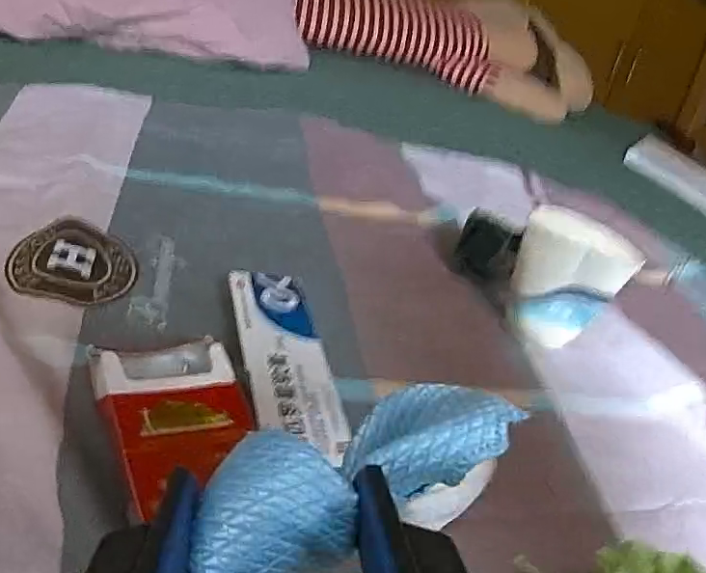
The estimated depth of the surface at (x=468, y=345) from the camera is 0.37 meters.
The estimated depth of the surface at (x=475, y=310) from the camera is 0.41 meters.
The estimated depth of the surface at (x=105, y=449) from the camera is 0.22 meters.
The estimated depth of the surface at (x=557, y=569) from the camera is 0.24 meters.
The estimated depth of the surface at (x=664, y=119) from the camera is 1.66 meters.
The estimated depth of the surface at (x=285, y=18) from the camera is 0.86 meters.
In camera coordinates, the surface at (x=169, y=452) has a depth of 0.21 meters.
